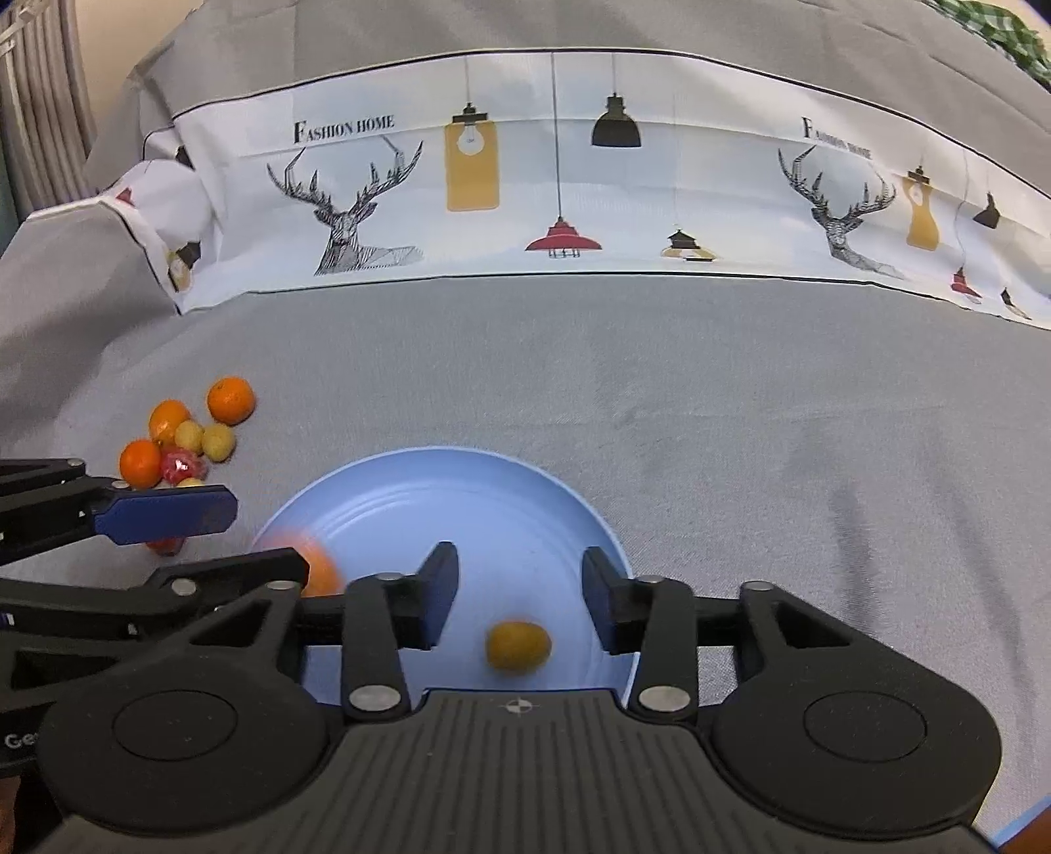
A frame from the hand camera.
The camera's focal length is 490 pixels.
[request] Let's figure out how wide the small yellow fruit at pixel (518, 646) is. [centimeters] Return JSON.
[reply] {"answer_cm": 2.8}
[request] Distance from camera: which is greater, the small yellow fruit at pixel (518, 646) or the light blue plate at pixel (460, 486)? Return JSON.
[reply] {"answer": "light blue plate"}
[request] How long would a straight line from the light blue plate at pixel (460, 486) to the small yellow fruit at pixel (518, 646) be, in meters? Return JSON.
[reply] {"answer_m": 0.105}
